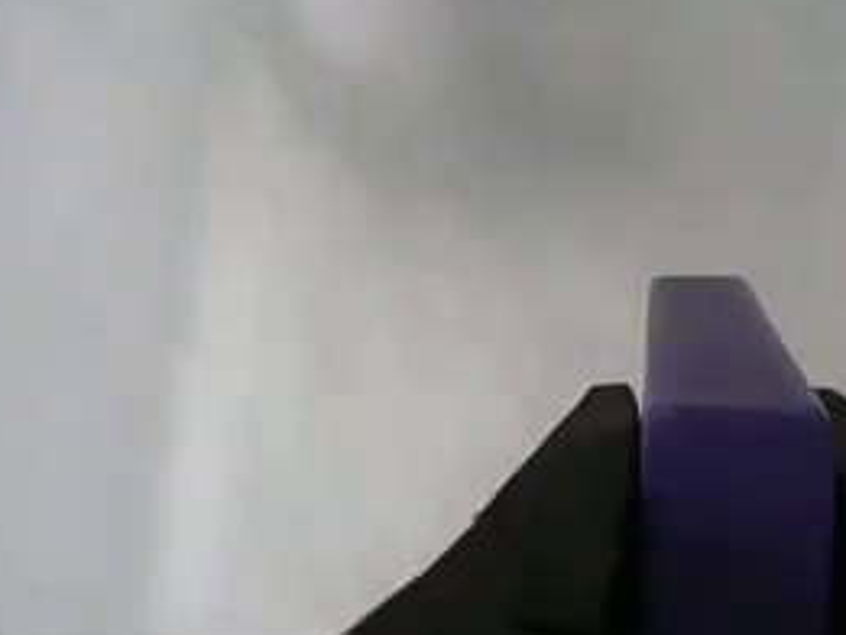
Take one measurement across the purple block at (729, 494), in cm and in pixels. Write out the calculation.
Real span ≈ 1.5 cm
Endpoints: (640, 494), (834, 494)
Apparent span = 834 − 640 = 194 px
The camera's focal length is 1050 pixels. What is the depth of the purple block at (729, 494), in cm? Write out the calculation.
Depth = focal length × real span / apparent span = 1050 × 1.5 / 194 = 8.1 cm
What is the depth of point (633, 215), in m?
0.31
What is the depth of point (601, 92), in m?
0.32
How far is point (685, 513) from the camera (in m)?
0.08
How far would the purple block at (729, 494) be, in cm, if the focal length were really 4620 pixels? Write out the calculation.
Depth = focal length × real span / apparent span = 4620 × 1.5 / 194 = 35.7 cm
